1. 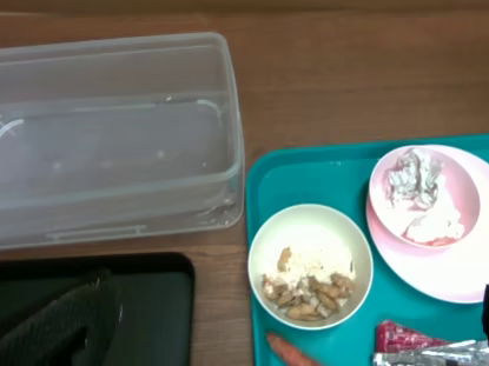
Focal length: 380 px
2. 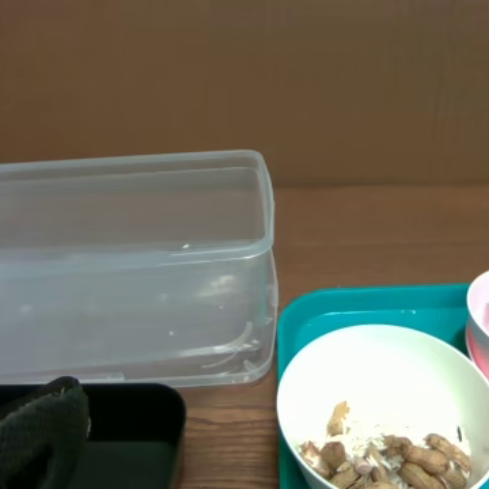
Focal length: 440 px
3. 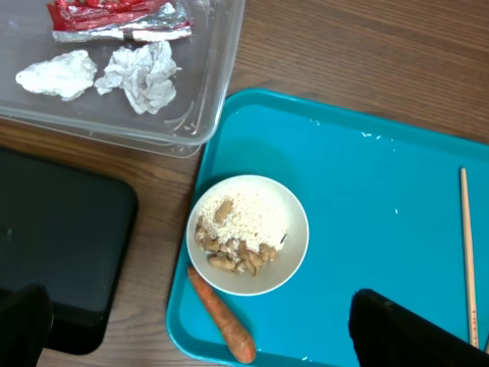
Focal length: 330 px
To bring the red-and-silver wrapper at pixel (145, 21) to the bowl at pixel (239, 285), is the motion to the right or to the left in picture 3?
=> right
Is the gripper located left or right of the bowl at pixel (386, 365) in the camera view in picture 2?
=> left
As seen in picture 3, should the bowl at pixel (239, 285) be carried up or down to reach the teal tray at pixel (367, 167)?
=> up
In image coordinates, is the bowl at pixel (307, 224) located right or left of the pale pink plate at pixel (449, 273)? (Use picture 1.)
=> left
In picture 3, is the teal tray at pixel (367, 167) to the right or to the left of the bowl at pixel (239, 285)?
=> right
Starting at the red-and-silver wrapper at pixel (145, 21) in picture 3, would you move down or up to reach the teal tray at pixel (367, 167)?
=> down
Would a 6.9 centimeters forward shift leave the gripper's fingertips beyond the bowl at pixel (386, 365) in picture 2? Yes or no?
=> No
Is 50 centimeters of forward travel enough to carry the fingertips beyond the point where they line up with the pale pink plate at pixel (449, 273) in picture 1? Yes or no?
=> Yes
